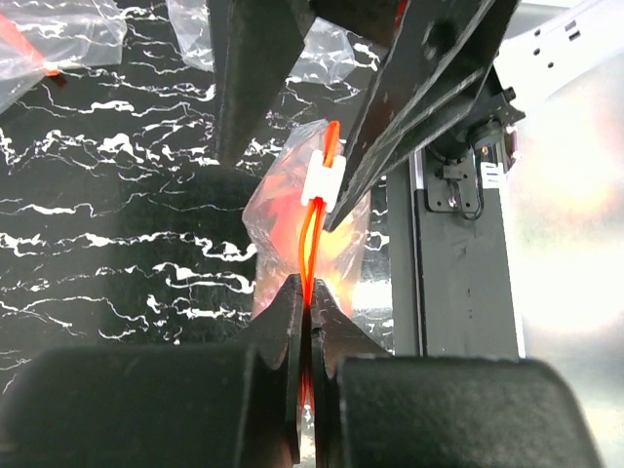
The image puts the spot at (229,180) at a depth of 48 centimetres.
The camera is separated from the spot at (284,112) by 51 centimetres.
From the viewpoint of this photo, the spot at (384,177) is 51 centimetres away.
Weighing the spot at (65,186) against the spot at (408,94) for camera distance, the nearer is the spot at (408,94).
Straight-line distance, the spot at (384,177) to the spot at (65,186): 40 centimetres.
The spot at (487,201) is at a depth of 51 centimetres.
The spot at (229,180) lies at a distance from the spot at (284,112) of about 12 centimetres.
